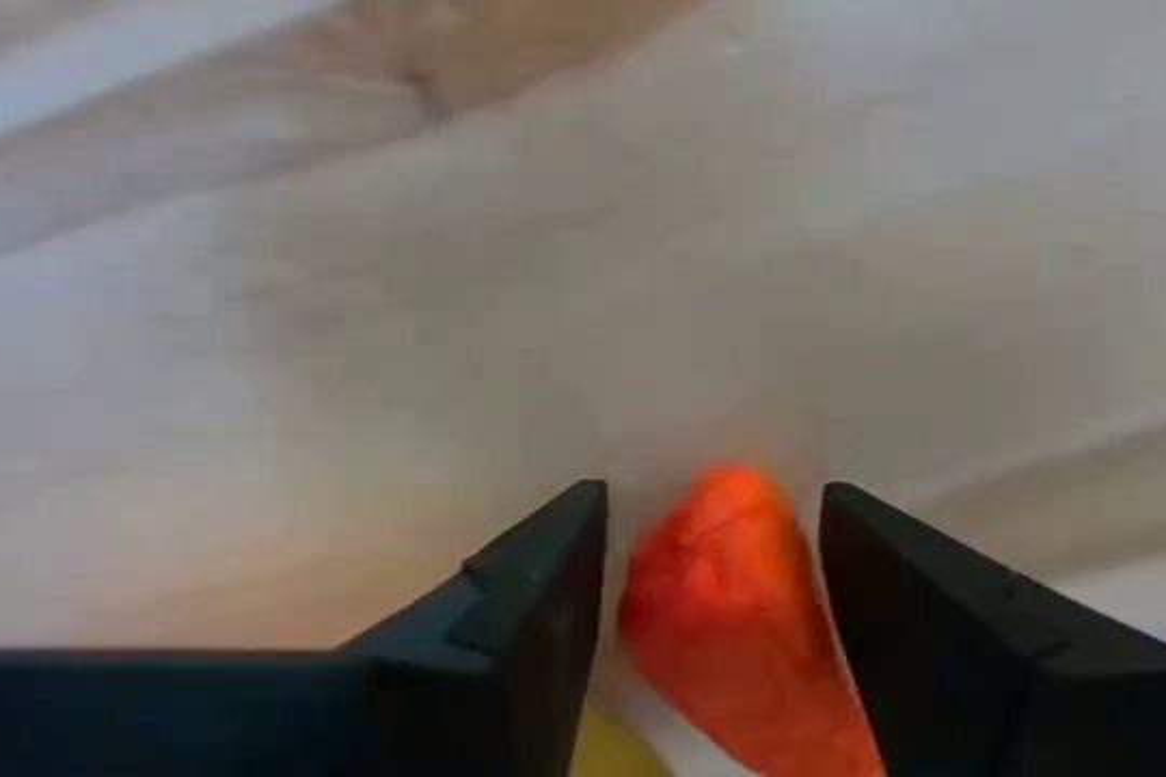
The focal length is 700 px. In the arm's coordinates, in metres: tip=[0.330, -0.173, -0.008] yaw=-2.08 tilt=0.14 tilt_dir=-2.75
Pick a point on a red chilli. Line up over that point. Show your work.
Red chilli: pixel (720, 626)
Spot straight below the gripper: (726, 517)
Offset right in the picture ≈ -0.004 m
Offset up in the picture ≈ -0.006 m
Picture right, in the arm's axes = (cos(yaw), sin(yaw)) = (cos(-2.08), sin(-2.08)) = (-0.487, -0.873)
Picture up, in the arm's axes = (-sin(yaw), cos(yaw)) = (0.873, -0.487)
Move = offset right · picture right + offset up · picture up = -0.004 · (-0.487, -0.873) + (-0.006) · (0.873, -0.487) = (-0.003, 0.006) m
Target = tip + move = (0.330, -0.173) + (-0.003, 0.006) = (0.327, -0.167) m
Distance to move = √((-0.003)² + 0.006²) = 0.007 m
Lined up before moving (within 0.02 m)? 0.007 < 0.02, so yes
